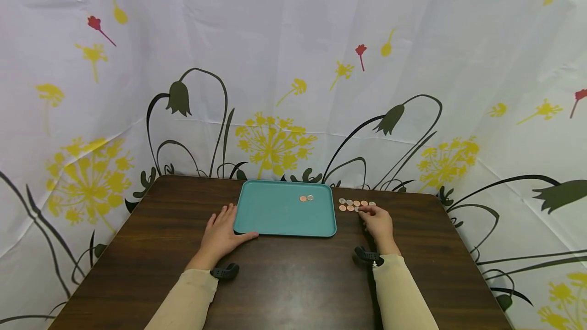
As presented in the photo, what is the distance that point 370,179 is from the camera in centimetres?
82.0

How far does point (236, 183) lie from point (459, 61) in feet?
2.54

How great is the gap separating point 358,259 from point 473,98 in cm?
59.0

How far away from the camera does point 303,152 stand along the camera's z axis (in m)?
0.73

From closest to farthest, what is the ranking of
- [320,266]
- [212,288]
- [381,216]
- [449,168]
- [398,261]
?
[212,288], [398,261], [320,266], [381,216], [449,168]

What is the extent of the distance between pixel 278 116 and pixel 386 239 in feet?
1.58

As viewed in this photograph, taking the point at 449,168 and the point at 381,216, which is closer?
the point at 381,216

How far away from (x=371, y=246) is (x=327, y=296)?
20.3cm

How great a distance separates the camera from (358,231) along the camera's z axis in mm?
701

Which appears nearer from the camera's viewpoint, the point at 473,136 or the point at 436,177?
the point at 473,136

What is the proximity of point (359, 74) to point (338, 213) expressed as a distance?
46.6 centimetres

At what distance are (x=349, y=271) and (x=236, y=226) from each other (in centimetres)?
33.5

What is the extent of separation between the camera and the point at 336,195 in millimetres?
808

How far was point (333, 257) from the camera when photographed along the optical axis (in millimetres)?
624

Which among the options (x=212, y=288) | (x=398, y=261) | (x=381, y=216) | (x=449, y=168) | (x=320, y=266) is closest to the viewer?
(x=212, y=288)

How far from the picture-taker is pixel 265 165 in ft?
2.52

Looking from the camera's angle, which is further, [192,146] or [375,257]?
[192,146]

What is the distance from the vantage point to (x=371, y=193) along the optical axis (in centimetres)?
84.1

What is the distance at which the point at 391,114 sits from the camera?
65.9 centimetres

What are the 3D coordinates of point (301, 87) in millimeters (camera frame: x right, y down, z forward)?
(-4, -229, 593)

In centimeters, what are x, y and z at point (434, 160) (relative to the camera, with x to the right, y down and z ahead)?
(43.5, -1.7, 74.1)

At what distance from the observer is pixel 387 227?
0.63m

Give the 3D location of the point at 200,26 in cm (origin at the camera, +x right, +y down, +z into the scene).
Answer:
(-22.8, -34.1, 49.7)
